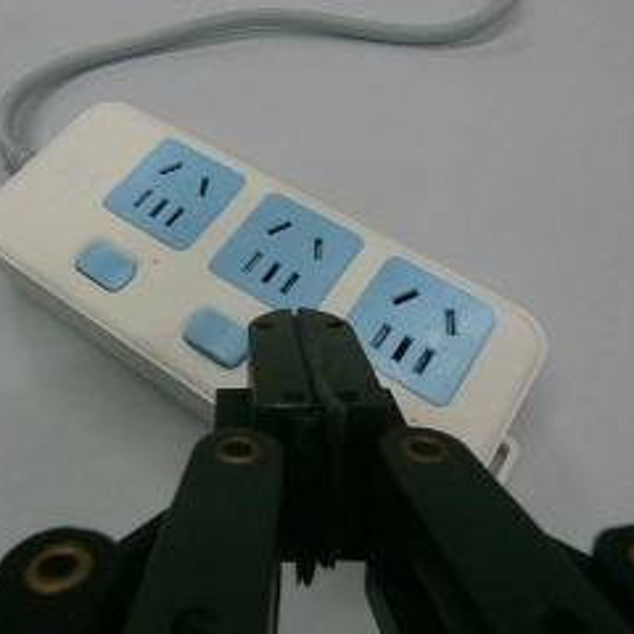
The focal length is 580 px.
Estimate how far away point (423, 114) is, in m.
0.230
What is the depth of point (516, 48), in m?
0.245
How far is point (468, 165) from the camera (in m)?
0.217
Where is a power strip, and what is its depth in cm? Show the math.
Position in the image: (125, 170)
Edges: (205, 416), (315, 202)
Size in the image = sqrt((315 - 205)**2 + (416 - 202)**2) = 241 px
Actual size ~ 7.2 cm
Distance = focal length * actual size / size in the image = 580 * 7.2 / 241 = 17.3 cm
